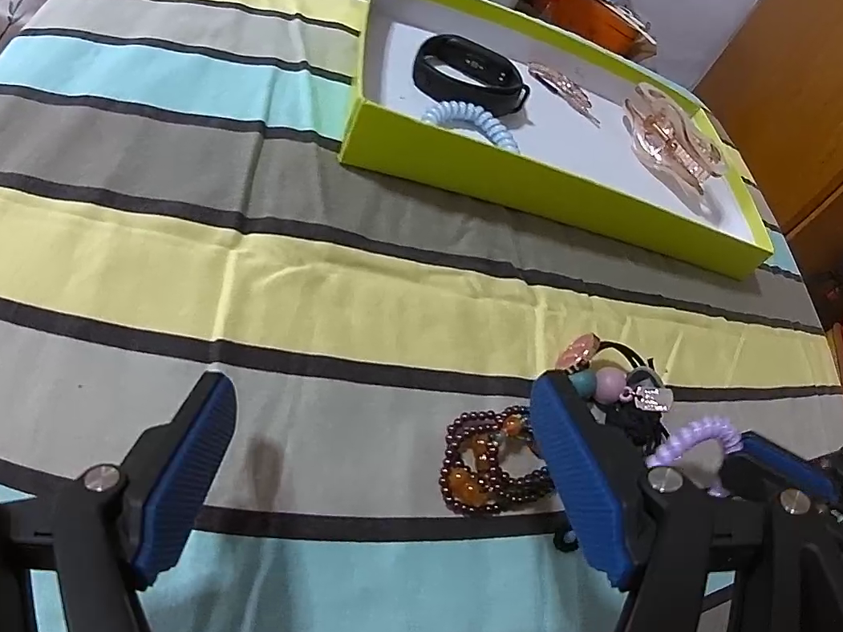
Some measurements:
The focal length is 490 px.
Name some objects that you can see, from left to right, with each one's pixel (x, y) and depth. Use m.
- blue spiral hair tie: [451, 112], 0.240 m
- dark beaded bracelet: [473, 480], 0.143 m
- black smart band: [500, 90], 0.249 m
- purple spiral hair tie: [715, 428], 0.148 m

